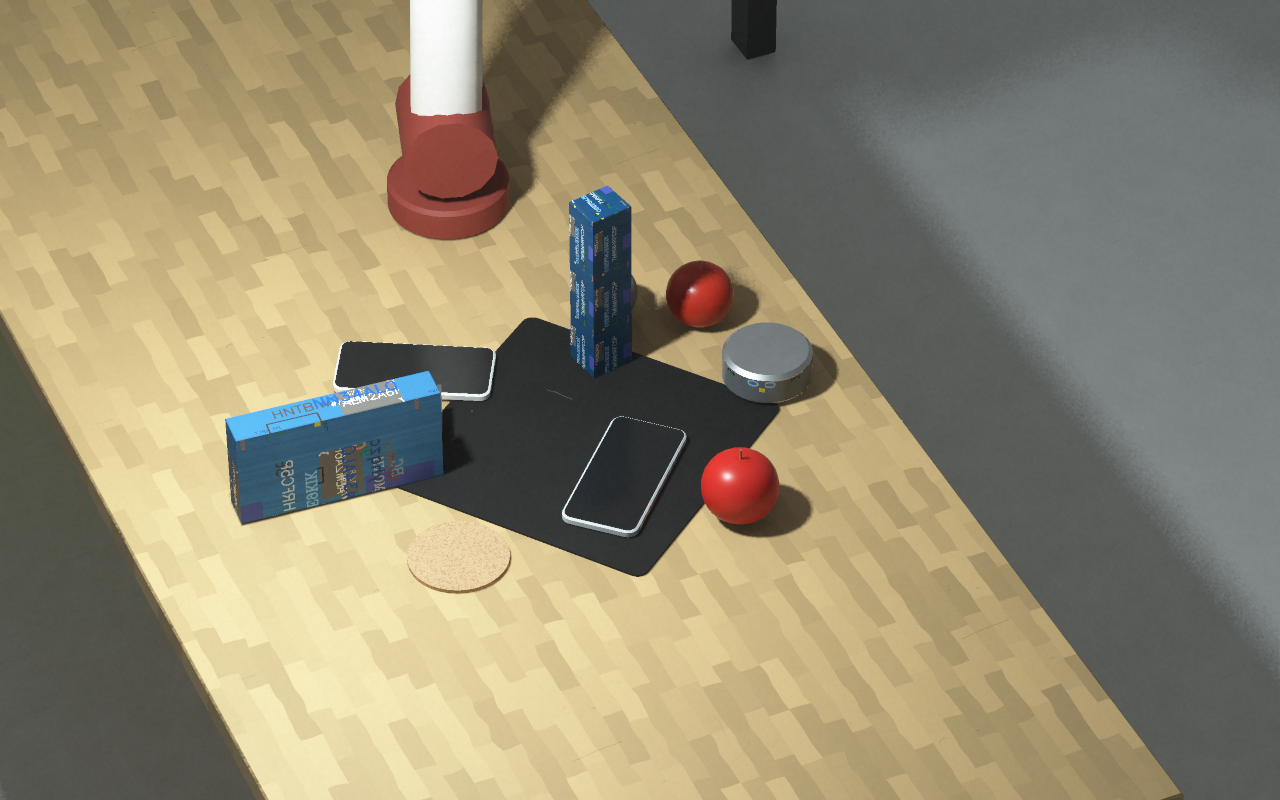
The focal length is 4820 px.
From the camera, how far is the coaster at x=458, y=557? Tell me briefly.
4.34m from the camera.
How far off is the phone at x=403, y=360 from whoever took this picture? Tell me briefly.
Looks like 4.53m.
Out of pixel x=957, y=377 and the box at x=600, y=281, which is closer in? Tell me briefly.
Pretty sure it's the box at x=600, y=281.
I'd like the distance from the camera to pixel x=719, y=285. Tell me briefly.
Looks like 4.55m.
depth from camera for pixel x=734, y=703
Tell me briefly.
The depth is 4.20m.
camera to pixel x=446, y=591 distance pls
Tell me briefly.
4.30m.
